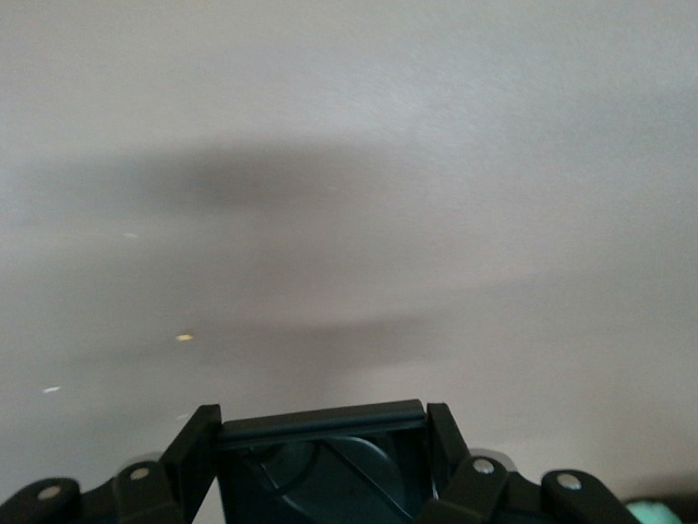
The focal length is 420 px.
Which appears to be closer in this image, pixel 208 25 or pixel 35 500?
pixel 35 500

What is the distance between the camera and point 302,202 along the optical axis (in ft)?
0.705

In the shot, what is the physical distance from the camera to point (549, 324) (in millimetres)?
239

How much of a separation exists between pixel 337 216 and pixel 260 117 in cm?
6.1

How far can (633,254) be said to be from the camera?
23.0 centimetres

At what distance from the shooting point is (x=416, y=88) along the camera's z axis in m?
0.203

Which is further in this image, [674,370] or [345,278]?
[674,370]

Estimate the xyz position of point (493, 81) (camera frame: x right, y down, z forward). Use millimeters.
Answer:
(69, -88, 203)

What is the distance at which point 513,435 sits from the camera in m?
0.257

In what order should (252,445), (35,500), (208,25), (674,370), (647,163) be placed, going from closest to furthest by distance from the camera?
(35,500) < (252,445) < (208,25) < (647,163) < (674,370)

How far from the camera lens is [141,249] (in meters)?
0.218

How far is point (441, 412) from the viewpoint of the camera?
0.466 feet

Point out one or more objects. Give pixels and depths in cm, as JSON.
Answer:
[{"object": "phone", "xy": [323, 460], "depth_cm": 14.6}]

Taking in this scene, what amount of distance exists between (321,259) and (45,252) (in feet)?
0.467

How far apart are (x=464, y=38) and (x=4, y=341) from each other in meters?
0.285

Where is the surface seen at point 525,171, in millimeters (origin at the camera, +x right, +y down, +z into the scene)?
(89, -47, 215)

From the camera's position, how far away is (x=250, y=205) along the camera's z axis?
0.703 ft

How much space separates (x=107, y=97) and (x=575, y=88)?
0.740ft
